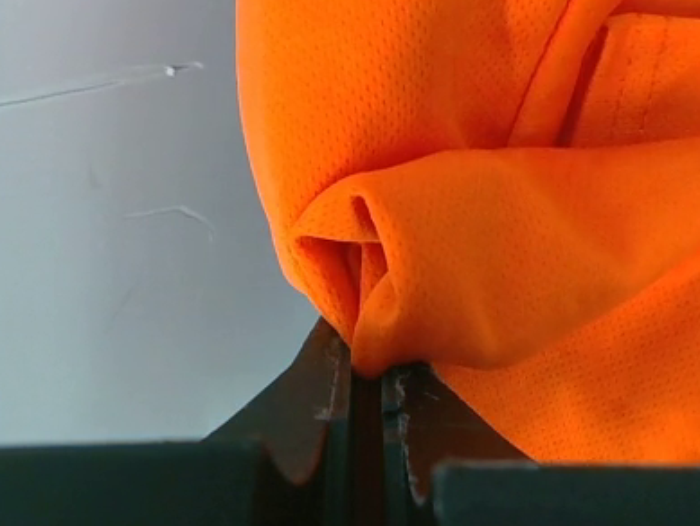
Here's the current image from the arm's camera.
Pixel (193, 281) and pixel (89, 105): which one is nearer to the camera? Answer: Pixel (89, 105)
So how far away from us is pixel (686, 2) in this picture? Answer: 6.6 inches
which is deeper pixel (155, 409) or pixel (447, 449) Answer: Pixel (155, 409)
